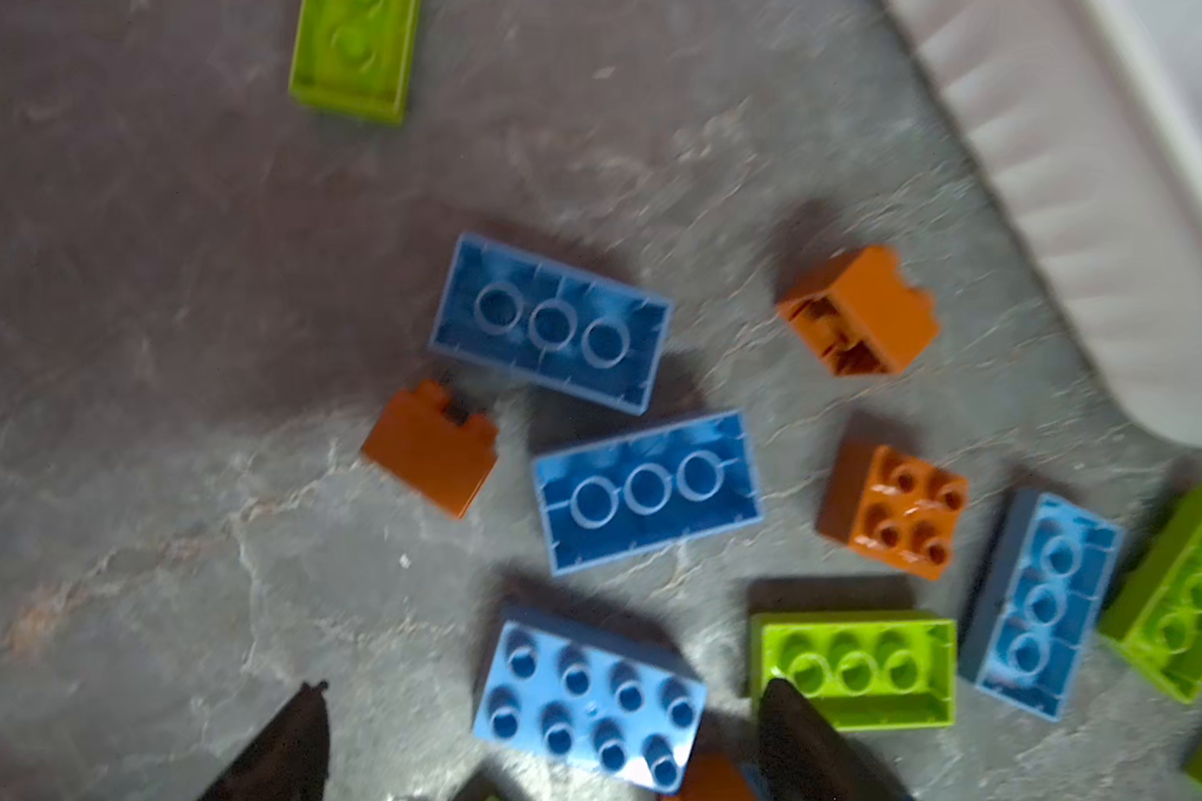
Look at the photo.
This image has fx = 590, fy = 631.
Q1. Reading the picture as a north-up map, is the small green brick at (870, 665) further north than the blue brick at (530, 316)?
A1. no

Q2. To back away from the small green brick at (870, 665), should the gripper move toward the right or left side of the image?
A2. left

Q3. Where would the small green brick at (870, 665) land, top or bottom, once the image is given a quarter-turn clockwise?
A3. bottom

